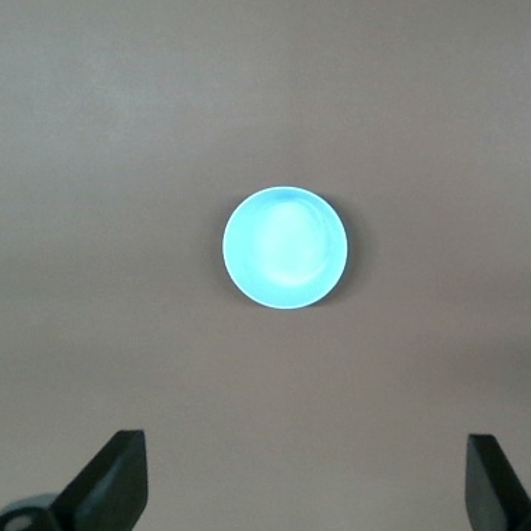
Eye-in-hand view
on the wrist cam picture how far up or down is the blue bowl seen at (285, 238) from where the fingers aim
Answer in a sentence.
It's 0.9 inches up.
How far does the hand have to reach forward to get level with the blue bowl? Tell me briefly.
16.0 inches in the pointing direction.
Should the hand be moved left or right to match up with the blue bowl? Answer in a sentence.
I'd say left.
